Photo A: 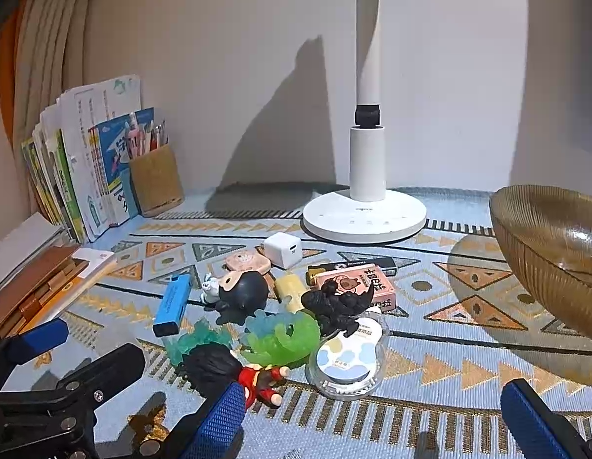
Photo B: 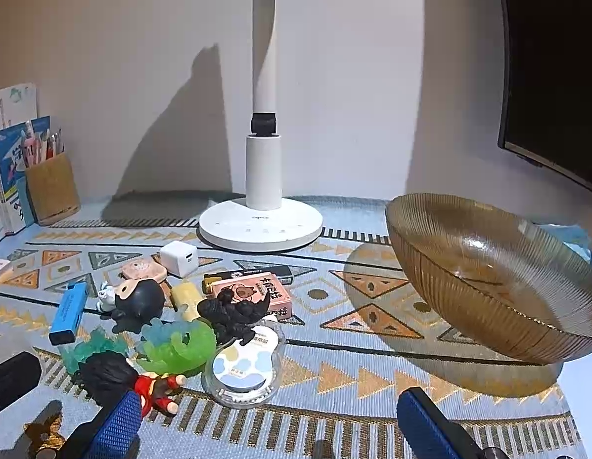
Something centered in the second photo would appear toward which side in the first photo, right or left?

right

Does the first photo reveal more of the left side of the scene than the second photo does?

yes

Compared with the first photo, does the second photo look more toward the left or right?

right

